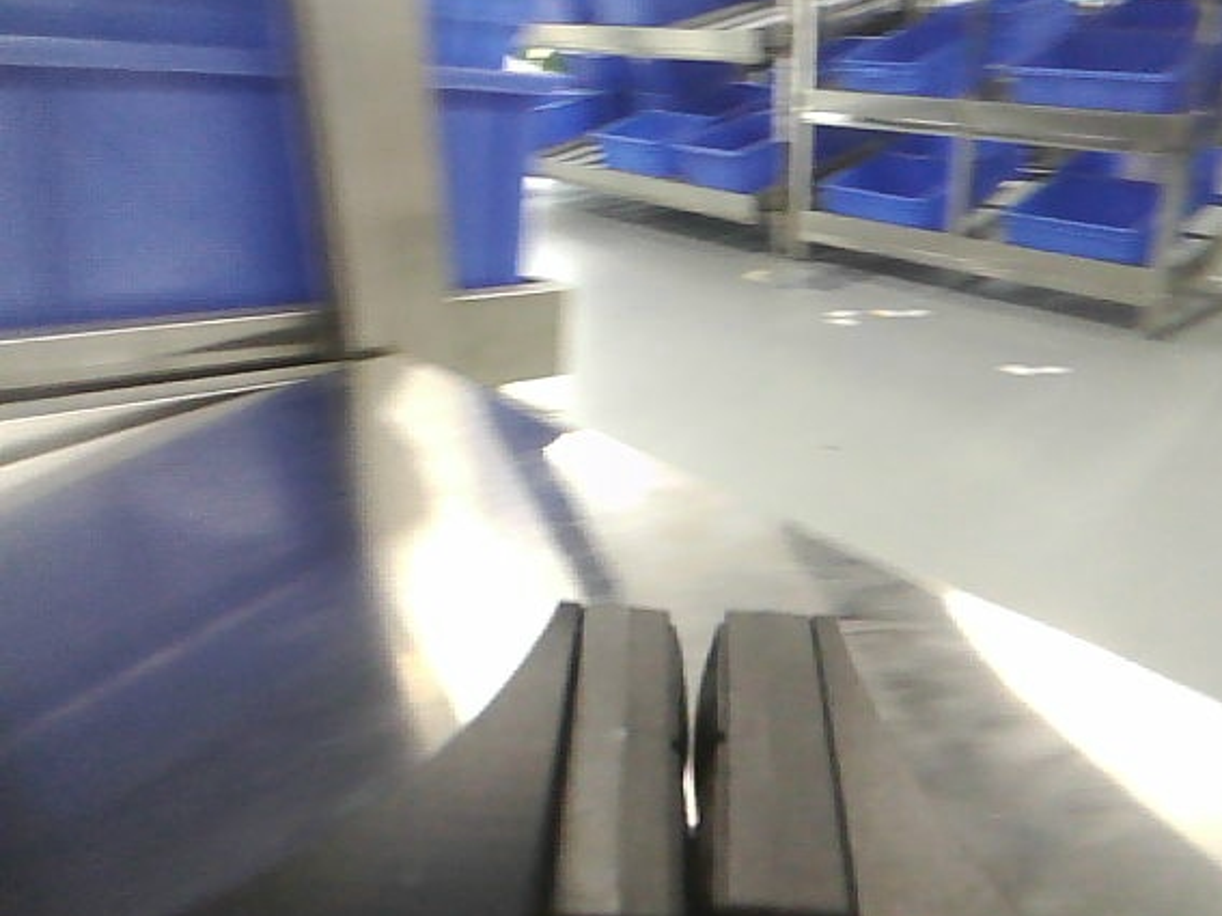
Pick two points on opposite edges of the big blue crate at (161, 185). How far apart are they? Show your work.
Real size ≈ 15.1 cm
Opposite edges: (161, 46), (161, 315)
Size in the image = 315 − 46 = 269 px
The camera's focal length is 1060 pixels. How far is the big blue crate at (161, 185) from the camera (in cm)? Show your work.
Distance from the camera = focal length × real size ÷ size in the image = 1060 × 15.1 ÷ 269 = 59.5 cm
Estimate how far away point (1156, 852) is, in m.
0.273
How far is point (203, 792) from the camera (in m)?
0.291
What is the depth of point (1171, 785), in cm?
29.3
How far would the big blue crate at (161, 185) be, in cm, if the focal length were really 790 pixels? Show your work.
Distance from the camera = focal length × real size ÷ size in the image = 790 × 15.1 ÷ 269 = 44.3 cm
